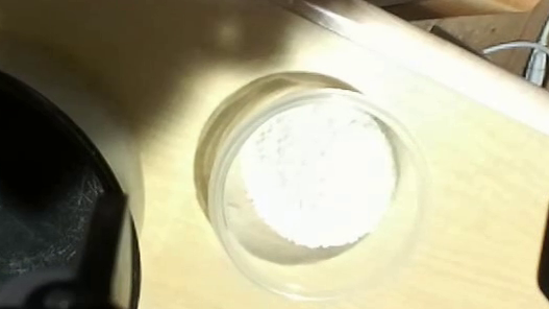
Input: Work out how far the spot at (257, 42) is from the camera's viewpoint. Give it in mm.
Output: 517
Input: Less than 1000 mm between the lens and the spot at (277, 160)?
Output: yep
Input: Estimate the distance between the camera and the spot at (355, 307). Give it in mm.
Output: 592
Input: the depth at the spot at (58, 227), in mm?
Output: 557
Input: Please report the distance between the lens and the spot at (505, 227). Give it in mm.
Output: 573
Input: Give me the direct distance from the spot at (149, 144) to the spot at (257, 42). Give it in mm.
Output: 105
